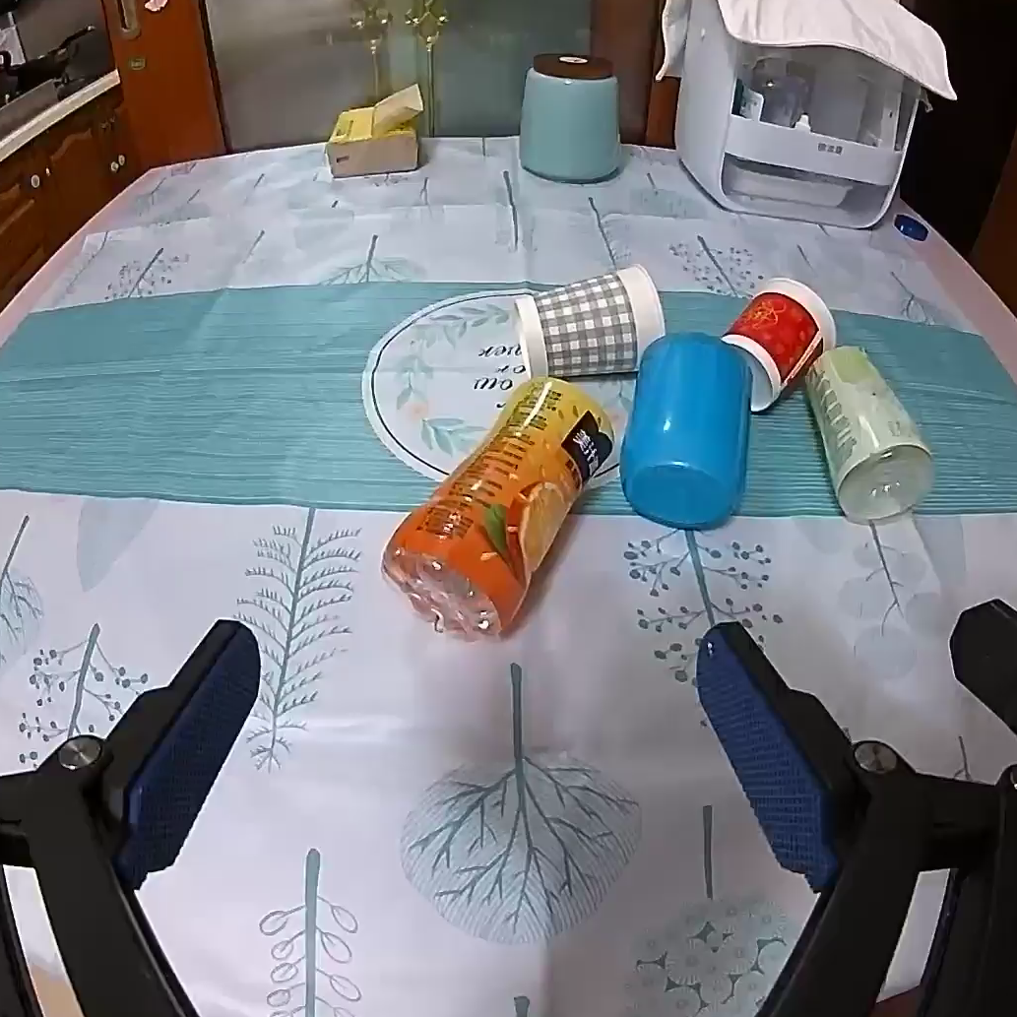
Question: Based on the image, is the orange bottle at <466, 556> more than 30 millimetres across? Yes or no?
Answer: yes

Question: The orange bottle at <466, 556> stays put; if you carried the blue cup at <684, 445> there, would you move it right or left across the image?
Answer: left

Question: is the orange bottle at <466, 556> down or up from the red cup at <783, 330> in the photo? one word answer
Answer: down

Question: In image coordinates, is the red cup at <783, 330> located right or left of the orange bottle at <466, 556>?
Answer: right

